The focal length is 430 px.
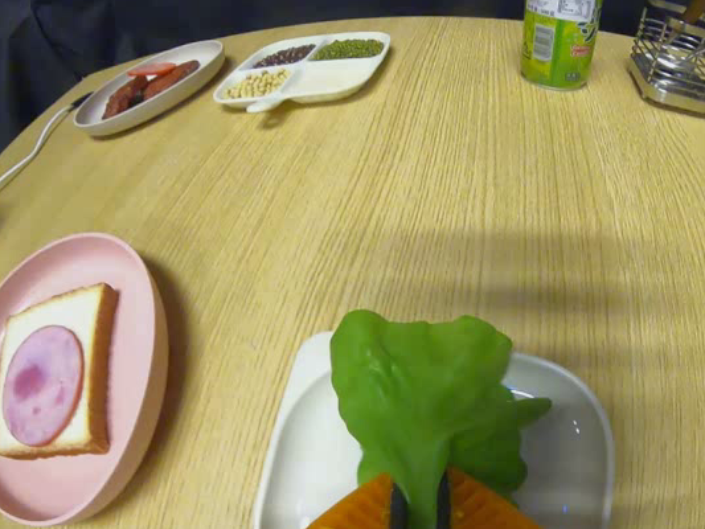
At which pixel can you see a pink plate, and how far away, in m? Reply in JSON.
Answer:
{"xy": [127, 335], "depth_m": 0.223}

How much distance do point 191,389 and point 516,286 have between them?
17.8 cm

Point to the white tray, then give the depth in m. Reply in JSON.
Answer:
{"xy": [577, 447], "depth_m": 0.141}

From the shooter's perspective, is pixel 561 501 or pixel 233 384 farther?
pixel 233 384

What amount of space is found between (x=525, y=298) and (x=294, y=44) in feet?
1.435

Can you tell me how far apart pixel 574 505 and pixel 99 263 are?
12.09 inches

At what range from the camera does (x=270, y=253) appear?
0.253m

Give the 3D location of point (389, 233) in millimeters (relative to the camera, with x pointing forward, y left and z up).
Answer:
(244, -20, 20)

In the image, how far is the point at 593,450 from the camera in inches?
5.39

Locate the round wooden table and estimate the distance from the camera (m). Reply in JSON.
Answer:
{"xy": [491, 204], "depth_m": 0.244}

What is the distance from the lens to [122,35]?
31.37 inches

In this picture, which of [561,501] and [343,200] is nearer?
[561,501]

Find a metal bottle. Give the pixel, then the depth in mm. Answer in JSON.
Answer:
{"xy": [564, 0], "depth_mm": 242}

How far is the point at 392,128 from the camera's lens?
0.311m

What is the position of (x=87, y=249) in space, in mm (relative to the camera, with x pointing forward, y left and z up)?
(257, 182, 16)

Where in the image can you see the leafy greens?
[426,394]

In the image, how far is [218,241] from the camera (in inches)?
10.62

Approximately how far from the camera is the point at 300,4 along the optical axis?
0.604 m

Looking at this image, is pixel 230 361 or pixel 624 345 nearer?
pixel 624 345

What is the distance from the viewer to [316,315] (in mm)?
219

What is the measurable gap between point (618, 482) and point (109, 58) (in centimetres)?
128.0

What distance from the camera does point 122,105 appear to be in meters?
0.431
